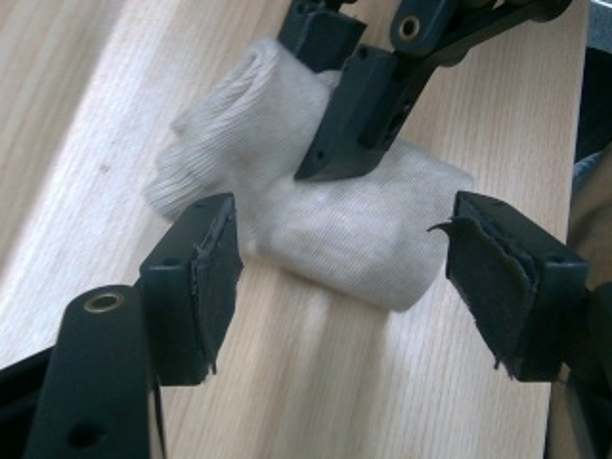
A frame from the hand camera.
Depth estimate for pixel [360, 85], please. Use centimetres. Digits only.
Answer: 10.0
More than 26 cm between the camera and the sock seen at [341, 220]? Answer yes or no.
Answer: No
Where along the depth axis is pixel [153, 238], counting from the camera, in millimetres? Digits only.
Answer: 133
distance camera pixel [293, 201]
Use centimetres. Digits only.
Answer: 11.7
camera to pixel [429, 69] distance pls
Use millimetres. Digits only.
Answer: 98
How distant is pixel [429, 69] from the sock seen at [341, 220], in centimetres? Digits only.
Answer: 4.5
